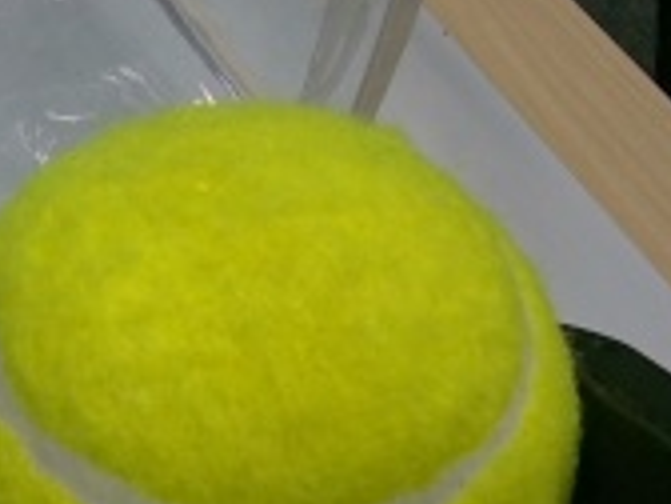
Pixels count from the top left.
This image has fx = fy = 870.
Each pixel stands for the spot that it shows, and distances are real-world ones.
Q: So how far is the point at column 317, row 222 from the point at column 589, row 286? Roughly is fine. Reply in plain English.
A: That's roughly 30 centimeters.
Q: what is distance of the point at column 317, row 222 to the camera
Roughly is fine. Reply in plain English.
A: Depth: 8 centimeters.
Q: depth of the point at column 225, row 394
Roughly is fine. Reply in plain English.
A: The camera is 7 centimeters from the point at column 225, row 394.
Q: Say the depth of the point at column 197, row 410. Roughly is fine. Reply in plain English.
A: 7 centimeters.
